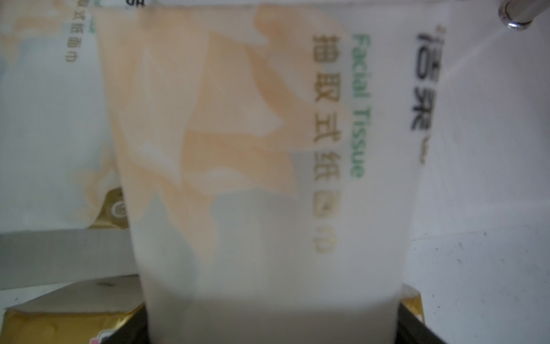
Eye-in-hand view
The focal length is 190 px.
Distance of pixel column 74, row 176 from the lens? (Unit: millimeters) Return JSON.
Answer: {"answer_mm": 89}
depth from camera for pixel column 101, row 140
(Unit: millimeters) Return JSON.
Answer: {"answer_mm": 93}
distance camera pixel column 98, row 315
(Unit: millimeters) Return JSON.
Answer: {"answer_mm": 119}
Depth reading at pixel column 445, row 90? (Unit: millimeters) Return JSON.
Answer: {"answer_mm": 165}
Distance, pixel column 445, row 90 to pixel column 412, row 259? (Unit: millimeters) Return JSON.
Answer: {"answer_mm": 156}
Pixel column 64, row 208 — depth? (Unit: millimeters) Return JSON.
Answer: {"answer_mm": 87}
